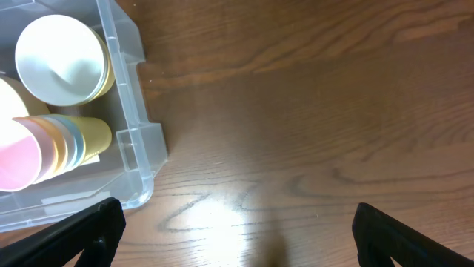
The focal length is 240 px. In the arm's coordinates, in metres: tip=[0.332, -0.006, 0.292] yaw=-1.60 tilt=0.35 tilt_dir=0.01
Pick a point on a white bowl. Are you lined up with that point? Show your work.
White bowl: pixel (60, 55)
Where the gripper would land: (238, 139)
Error right in the image ≈ -0.254 m
Error up in the image ≈ 0.123 m
Image right, in the arm's axes = (cos(yaw), sin(yaw)) = (cos(-1.60), sin(-1.60)) = (-0.029, -1.000)
Image up, in the arm's axes = (-sin(yaw), cos(yaw)) = (1.000, -0.029)
Move = error right · image right + error up · image up = -0.254 · (-0.029, -1.000) + 0.123 · (1.000, -0.029) = (0.130, 0.250) m
Target = tip + move = (0.332, -0.006) + (0.130, 0.250) = (0.462, 0.244) m
Distance to move = √(0.130² + 0.250²) = 0.282 m
Lined up (within 0.02 m)? 0.282 ≥ 0.02, so no
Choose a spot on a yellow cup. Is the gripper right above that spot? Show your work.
Yellow cup: pixel (94, 129)
Where the gripper would land: (238, 139)
Error right in the image ≈ -0.208 m
Error up in the image ≈ 0.019 m
Image right, in the arm's axes = (cos(yaw), sin(yaw)) = (cos(-1.60), sin(-1.60)) = (-0.029, -1.000)
Image up, in the arm's axes = (-sin(yaw), cos(yaw)) = (1.000, -0.029)
Move = error right · image right + error up · image up = -0.208 · (-0.029, -1.000) + 0.019 · (1.000, -0.029) = (0.025, 0.207) m
Target = tip + move = (0.332, -0.006) + (0.025, 0.207) = (0.357, 0.201) m
Distance to move = √(0.025² + 0.207²) = 0.209 m
Lined up (within 0.02 m)? 0.209 ≥ 0.02, so no
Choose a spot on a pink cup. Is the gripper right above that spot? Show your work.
Pink cup: pixel (20, 151)
Where the gripper would land: (238, 139)
Error right in the image ≈ -0.221 m
Error up in the image ≈ 0.003 m
Image right, in the arm's axes = (cos(yaw), sin(yaw)) = (cos(-1.60), sin(-1.60)) = (-0.029, -1.000)
Image up, in the arm's axes = (-sin(yaw), cos(yaw)) = (1.000, -0.029)
Move = error right · image right + error up · image up = -0.221 · (-0.029, -1.000) + 0.003 · (1.000, -0.029) = (0.009, 0.221) m
Target = tip + move = (0.332, -0.006) + (0.009, 0.221) = (0.341, 0.215) m
Distance to move = √(0.009² + 0.221²) = 0.221 m
Lined up (within 0.02 m)? 0.221 ≥ 0.02, so no
